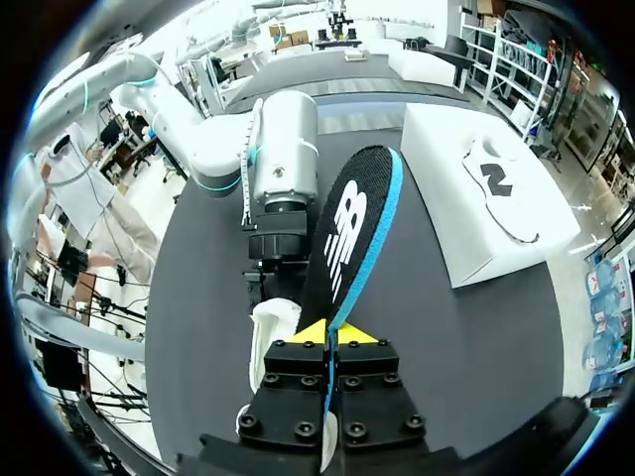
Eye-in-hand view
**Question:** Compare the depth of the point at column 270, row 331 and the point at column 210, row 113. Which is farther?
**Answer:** the point at column 210, row 113

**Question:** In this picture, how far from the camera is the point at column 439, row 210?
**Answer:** 33.9 centimetres

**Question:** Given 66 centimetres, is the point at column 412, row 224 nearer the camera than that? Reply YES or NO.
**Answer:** YES

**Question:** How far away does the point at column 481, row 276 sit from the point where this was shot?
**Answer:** 26.5 centimetres

